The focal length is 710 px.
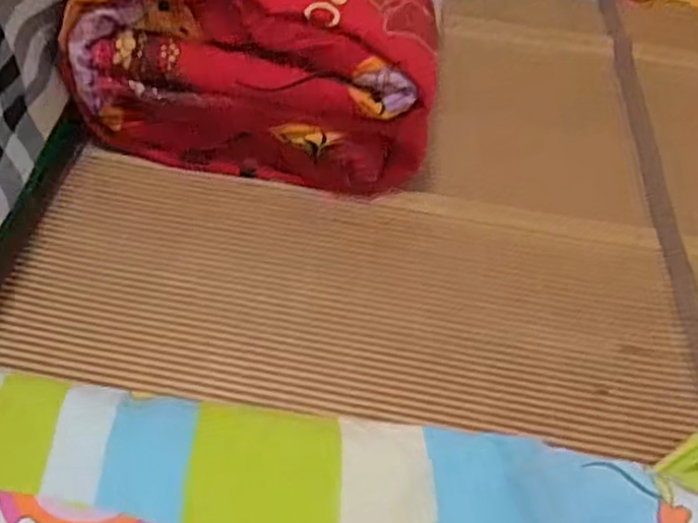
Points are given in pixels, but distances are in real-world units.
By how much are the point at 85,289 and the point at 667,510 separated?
553mm

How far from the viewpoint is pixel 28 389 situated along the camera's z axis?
54.0cm

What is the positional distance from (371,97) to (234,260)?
0.234 meters

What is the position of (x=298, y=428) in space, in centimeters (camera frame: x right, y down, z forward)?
(-4.2, 13.6, 57.2)

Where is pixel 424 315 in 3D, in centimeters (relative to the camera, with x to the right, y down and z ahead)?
(7.7, 5.8, 77.4)

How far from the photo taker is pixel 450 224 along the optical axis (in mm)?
835

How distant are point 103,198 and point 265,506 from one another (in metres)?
0.439

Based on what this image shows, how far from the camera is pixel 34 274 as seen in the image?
0.702m

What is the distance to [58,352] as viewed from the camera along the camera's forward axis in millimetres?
666

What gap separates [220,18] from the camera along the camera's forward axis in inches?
28.98

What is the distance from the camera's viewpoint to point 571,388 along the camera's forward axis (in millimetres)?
704

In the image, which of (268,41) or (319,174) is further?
(319,174)

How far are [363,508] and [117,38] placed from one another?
0.550 m

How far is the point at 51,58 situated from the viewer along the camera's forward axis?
75.3cm

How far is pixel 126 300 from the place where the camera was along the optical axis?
2.409ft

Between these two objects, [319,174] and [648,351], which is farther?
[319,174]

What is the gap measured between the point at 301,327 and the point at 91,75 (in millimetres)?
370

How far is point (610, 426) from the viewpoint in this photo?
67.3cm

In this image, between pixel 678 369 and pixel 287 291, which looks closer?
pixel 678 369

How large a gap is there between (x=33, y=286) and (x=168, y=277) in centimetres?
14.7

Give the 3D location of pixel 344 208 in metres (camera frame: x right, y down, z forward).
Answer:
(-0.008, -0.062, 0.860)
